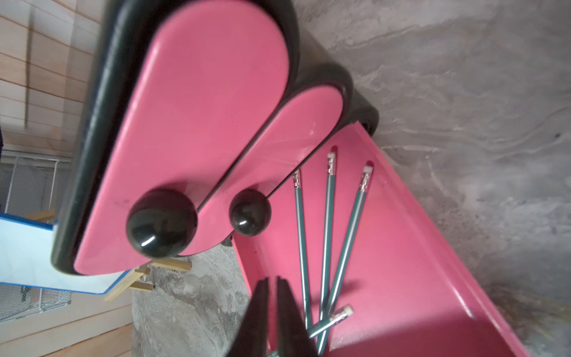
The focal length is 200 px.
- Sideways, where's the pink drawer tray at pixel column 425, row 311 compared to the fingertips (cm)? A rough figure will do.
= 11 to the right
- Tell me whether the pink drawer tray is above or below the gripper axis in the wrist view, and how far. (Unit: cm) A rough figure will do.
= 5 down
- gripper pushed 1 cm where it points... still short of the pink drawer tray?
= Yes.
